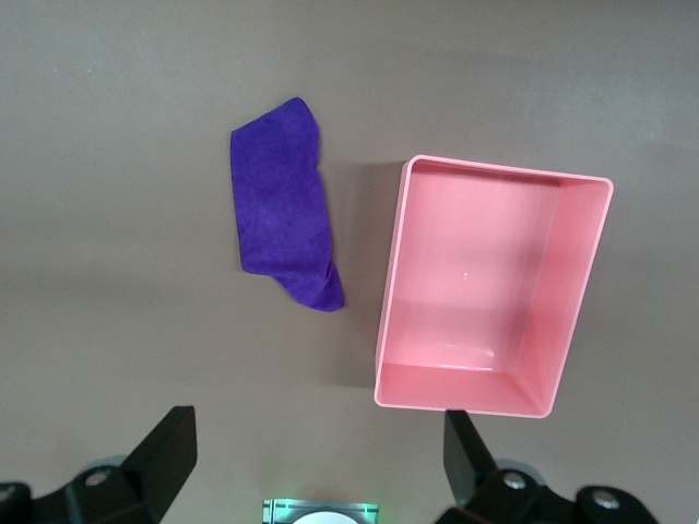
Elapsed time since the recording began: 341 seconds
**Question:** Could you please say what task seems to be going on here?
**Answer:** The gripper may be about to pick up the cloth, perhaps to place it in the bin, though the photo doesn't confirm this.

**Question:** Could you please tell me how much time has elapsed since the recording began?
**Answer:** 341 seconds

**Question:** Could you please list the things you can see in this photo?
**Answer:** A purple cloth, a pink rectangular bin, black gripper fingers and part of a greenish device with a white round top are on or above a grey surface.

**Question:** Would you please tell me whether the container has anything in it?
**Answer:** It's empty.

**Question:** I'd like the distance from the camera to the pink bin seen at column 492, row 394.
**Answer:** Estimated at 599mm.

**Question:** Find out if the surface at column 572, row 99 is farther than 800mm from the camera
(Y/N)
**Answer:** N

